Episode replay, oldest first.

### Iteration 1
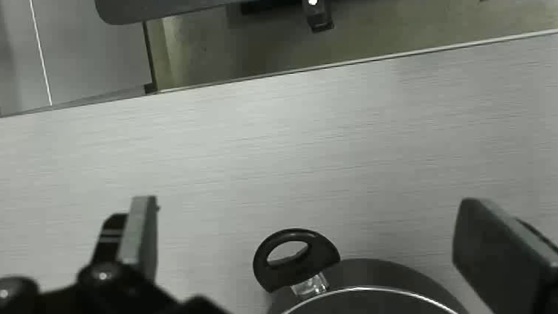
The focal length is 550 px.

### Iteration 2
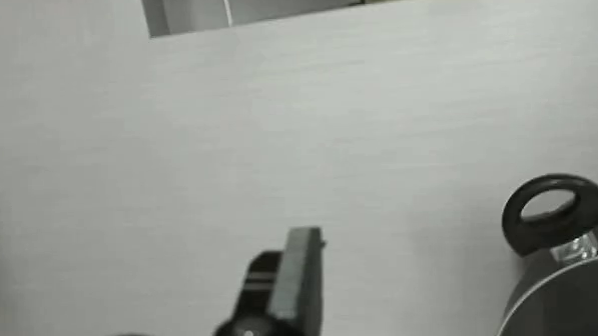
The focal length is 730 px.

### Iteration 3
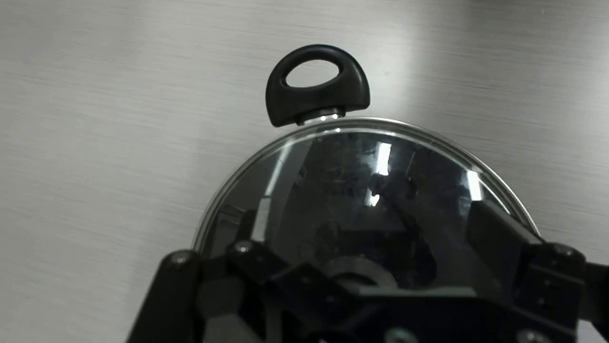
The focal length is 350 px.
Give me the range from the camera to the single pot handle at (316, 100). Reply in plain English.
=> It's 27.3cm away.
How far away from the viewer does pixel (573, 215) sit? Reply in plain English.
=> It's 32.5cm away.
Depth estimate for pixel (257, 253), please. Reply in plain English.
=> Around 11.3cm.
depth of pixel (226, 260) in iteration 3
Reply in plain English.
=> Roughly 11.3cm.
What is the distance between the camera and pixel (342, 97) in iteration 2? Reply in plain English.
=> It's roughly 68.3cm from the lens.
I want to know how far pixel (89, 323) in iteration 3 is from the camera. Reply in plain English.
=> 39.0cm.
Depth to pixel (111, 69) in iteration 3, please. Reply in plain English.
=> The depth is 44.0cm.
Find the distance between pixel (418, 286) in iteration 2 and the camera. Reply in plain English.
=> Somewhere near 70.4cm.
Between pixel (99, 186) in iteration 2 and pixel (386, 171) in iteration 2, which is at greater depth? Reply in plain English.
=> The more distant is pixel (99, 186) in iteration 2.
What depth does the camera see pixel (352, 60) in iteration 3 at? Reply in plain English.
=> 27.0cm, roughly.
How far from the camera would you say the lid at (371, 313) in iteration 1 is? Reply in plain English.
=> Around 52.2cm.
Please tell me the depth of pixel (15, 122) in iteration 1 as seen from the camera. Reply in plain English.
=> It's roughly 65.1cm from the lens.
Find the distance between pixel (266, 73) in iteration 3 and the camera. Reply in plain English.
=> I'd estimate 40.1cm.
